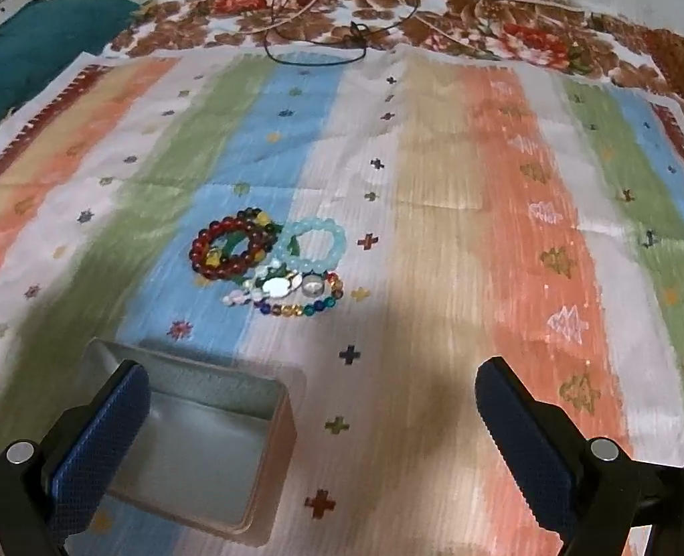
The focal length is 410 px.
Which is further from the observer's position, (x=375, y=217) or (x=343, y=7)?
(x=343, y=7)

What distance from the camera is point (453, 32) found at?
69.9cm

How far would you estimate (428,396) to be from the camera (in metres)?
0.285

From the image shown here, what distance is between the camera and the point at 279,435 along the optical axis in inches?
8.79

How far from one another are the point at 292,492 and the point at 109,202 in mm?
382

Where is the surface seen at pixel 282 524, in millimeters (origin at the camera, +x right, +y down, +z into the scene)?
(-35, 157, 226)

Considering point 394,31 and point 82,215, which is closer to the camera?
point 82,215

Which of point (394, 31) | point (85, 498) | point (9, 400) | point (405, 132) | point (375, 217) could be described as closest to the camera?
point (85, 498)

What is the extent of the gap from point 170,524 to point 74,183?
17.44 inches

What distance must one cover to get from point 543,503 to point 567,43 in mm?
903

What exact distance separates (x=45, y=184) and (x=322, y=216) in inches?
15.91

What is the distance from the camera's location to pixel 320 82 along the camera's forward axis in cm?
58.8

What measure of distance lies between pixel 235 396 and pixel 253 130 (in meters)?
0.375

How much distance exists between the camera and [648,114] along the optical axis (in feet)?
1.836

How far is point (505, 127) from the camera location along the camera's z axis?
20.08 inches

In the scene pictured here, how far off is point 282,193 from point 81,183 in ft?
0.912

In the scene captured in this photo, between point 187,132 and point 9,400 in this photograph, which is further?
point 187,132

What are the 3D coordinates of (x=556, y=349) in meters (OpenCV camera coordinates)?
(0.178, 0.061, 0.306)

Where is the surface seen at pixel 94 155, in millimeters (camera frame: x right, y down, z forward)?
(-355, -172, 496)

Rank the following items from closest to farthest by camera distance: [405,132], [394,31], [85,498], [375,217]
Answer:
[85,498], [375,217], [405,132], [394,31]

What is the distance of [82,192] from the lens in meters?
0.441

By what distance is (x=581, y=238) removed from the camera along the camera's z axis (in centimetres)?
38.0

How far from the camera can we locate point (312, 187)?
43.0 centimetres
